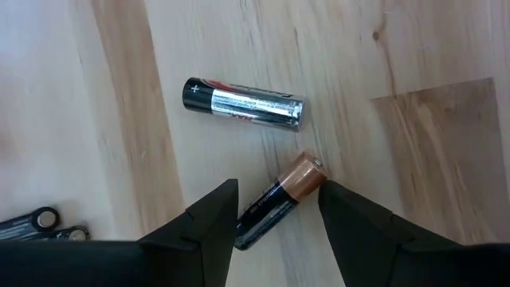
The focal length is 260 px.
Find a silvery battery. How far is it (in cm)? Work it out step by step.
Pixel: (268, 108)
Endpoints: (183, 91), (301, 114)
Size in pixels = sqrt((301 - 183)^2 + (114 - 91)^2) = 120 px
Real size: about 4.5 cm
Depth = focal length * real size / size in pixels = 260 * 4.5 / 120 = 9.8 cm
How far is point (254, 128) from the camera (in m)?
0.103
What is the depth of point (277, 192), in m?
0.098
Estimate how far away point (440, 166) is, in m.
0.090
